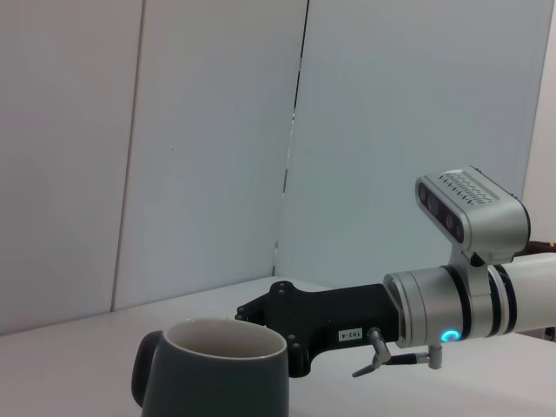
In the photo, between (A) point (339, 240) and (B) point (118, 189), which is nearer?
(B) point (118, 189)

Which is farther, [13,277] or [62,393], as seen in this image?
[13,277]

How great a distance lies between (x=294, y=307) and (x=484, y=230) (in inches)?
5.84

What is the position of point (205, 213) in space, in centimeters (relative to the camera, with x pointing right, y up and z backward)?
(-9.9, -0.4, -78.8)

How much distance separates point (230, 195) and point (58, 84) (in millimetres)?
352

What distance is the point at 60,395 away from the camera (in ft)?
1.39

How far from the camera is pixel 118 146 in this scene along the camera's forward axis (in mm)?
616

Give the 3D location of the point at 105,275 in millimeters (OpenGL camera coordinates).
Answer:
(-198, -77, -633)

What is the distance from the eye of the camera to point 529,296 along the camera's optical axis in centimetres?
39.8

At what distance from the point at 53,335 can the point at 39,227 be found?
0.11 metres

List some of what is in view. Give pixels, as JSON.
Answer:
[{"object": "cup", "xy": [213, 373]}]

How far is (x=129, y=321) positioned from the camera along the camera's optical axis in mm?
630

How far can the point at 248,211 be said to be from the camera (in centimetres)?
89.2

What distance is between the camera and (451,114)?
2.824ft

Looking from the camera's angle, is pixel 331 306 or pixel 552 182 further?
pixel 552 182

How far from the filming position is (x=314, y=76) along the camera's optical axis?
0.97 meters

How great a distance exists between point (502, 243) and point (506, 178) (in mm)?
509

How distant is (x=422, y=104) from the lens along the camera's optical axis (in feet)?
2.89
